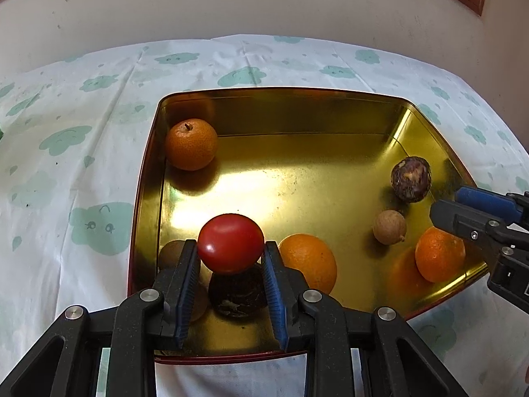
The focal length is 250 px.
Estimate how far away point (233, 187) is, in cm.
18.8
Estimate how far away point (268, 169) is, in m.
0.199
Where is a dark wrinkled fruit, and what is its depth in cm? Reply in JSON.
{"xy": [411, 175], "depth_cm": 16.4}
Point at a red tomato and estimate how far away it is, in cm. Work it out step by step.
Pixel: (231, 242)
Edge pixels: (197, 243), (264, 243)
Apparent size = 264 - 197 = 67 px
Real size ≈ 3.0 cm
Depth = focal length · real size / apparent size = 250 · 3.0 / 67 = 11.2 cm
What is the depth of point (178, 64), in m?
0.332
